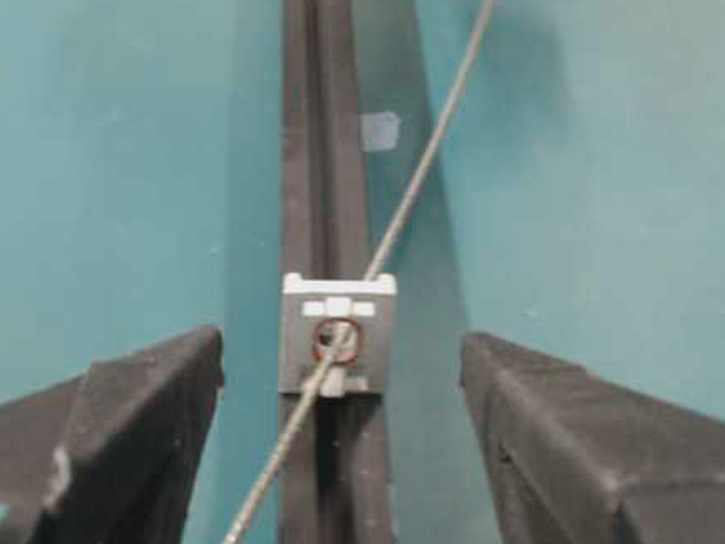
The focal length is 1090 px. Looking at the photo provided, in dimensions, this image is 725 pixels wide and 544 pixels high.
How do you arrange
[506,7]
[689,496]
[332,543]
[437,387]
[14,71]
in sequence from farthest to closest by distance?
[506,7]
[14,71]
[437,387]
[332,543]
[689,496]

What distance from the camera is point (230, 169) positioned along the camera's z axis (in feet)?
1.001

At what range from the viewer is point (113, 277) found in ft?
0.891

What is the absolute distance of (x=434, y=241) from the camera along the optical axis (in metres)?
0.290

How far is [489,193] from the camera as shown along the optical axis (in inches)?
12.08

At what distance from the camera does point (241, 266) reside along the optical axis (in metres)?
0.277

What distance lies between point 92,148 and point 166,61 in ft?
0.157

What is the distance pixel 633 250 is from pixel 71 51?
18.2cm

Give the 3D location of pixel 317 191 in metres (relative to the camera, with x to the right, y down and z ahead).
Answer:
(-0.010, -0.018, 0.246)

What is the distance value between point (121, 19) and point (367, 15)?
8.1 centimetres

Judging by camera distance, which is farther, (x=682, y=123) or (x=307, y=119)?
(x=682, y=123)

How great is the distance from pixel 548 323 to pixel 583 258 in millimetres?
28

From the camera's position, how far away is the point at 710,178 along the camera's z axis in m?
0.318

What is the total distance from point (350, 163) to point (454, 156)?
73 mm

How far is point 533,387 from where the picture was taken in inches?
4.67

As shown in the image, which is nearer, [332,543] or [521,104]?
[332,543]

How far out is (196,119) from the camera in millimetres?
321

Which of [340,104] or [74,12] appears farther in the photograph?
[74,12]

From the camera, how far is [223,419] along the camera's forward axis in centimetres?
24.2

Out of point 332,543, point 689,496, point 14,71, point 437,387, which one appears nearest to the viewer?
point 689,496

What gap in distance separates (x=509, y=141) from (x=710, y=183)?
0.193ft

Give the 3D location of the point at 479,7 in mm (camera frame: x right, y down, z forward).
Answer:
(40, -91, 379)

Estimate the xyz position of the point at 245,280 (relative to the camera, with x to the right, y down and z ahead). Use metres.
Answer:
(-0.030, 0.002, 0.274)
